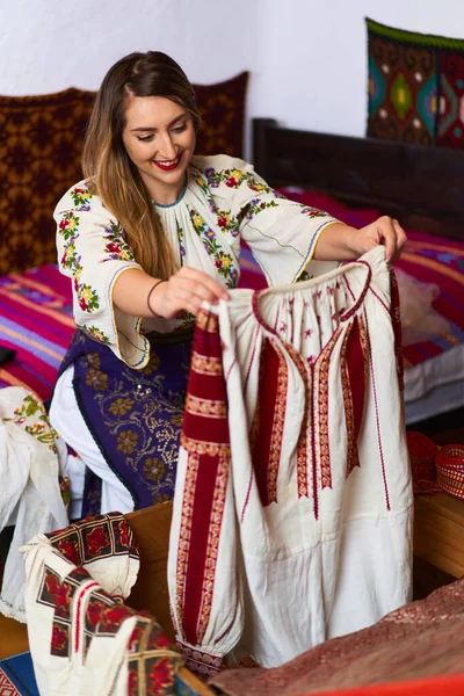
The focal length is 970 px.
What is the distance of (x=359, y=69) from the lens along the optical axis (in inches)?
143

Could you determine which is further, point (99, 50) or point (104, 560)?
point (99, 50)

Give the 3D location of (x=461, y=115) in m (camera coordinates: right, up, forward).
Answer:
(0.76, 0.77, 3.22)

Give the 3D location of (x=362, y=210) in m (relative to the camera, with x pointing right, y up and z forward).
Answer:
(0.48, 0.50, 3.54)

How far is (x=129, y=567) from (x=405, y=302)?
1.46 m

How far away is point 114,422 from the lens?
1.90 metres

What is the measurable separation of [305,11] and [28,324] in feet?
5.81

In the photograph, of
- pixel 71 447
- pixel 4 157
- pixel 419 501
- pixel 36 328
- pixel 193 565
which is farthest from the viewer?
pixel 4 157

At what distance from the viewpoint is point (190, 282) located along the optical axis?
4.23ft

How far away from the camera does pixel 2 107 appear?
3266 millimetres

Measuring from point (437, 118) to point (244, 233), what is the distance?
1622 mm

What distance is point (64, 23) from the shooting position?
3359mm

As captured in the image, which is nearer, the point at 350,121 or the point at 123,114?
the point at 123,114

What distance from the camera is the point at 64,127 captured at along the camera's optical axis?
11.2 feet

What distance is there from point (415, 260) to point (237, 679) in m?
2.05

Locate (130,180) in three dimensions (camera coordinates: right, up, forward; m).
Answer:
(-0.19, 0.31, 1.81)

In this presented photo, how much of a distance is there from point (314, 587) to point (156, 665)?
1.12 feet

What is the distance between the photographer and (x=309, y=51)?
3.78m

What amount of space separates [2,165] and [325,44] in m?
1.33

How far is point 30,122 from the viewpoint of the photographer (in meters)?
3.33

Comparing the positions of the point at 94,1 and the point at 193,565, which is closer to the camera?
the point at 193,565

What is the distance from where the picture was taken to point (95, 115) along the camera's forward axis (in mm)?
1790

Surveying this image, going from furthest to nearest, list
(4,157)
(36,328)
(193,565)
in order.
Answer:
(4,157) → (36,328) → (193,565)
